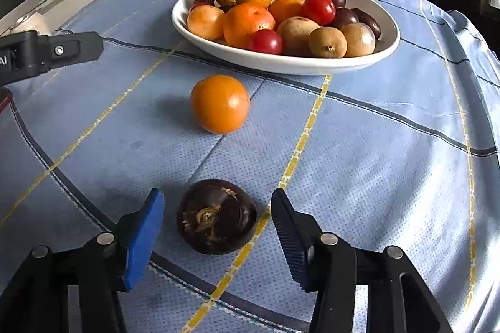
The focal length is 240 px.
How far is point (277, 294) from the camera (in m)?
0.098
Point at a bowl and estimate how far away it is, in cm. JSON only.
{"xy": [312, 66], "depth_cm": 15.2}
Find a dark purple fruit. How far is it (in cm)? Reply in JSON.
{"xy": [216, 213], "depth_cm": 10.9}
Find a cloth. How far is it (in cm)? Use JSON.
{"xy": [410, 151], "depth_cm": 13.4}
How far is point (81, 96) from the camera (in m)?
0.221
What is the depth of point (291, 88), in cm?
18.7
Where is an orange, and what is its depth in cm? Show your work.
Location: (220, 99)
Endpoints: (209, 76), (232, 131)
Span in pixels = sqrt((232 - 209)**2 + (131 - 76)**2) = 60 px
Real span ~ 3.8 cm
Distance from the camera = focal length * real span / span in pixels = 240 * 3.8 / 60 = 15.2 cm
